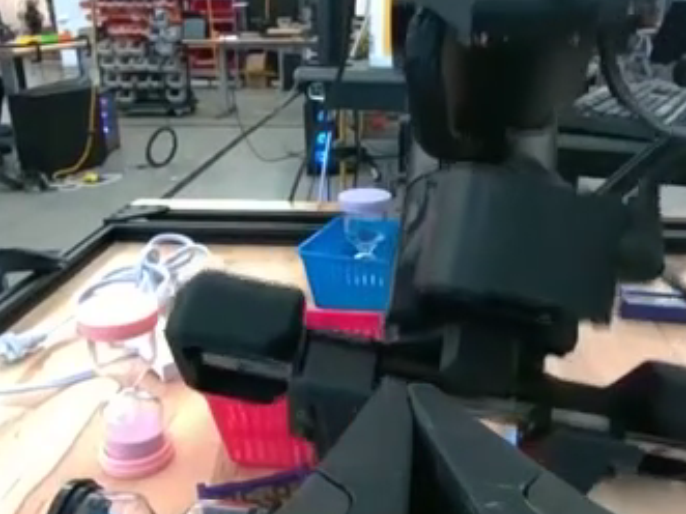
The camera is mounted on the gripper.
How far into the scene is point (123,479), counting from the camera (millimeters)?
378 mm
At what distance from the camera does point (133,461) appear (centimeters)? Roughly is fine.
38 cm
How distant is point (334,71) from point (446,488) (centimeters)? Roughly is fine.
114 cm
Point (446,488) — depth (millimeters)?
76 mm
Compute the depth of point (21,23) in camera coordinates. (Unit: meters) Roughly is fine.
4.95 m
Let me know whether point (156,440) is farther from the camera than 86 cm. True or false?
False
